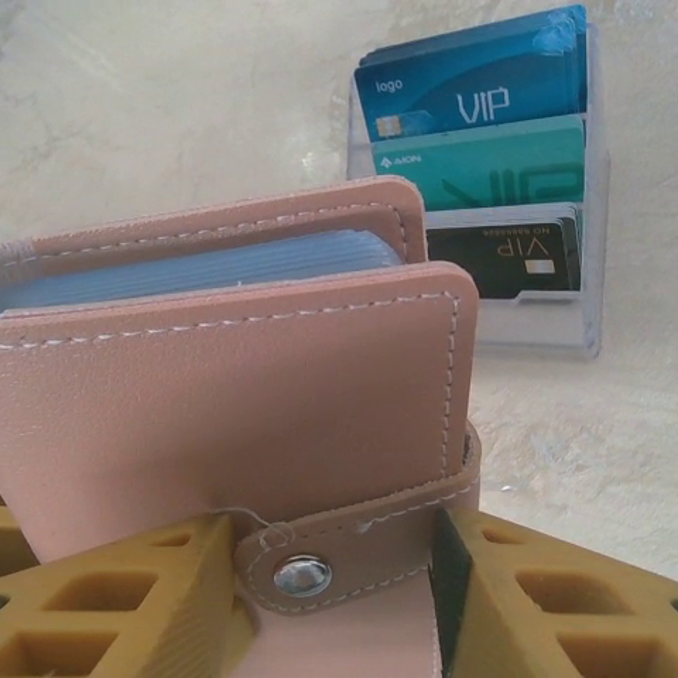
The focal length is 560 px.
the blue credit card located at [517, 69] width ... 1.5 in
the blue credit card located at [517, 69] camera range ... 8.5 in
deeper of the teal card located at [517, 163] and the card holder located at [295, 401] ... the teal card
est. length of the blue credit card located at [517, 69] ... 3.6 in
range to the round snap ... 3.6 in
